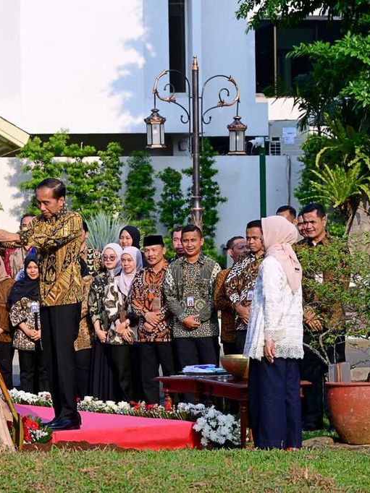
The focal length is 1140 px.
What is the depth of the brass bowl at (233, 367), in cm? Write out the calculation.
Endpoints: (220, 365), (248, 365)
Physical size ≈ 24.9 cm
Size in pixels = 248 - 220 = 28 px
Distance = focal length · physical size / size in pixels = 1140 · 24.9 / 28 = 1013.8 cm
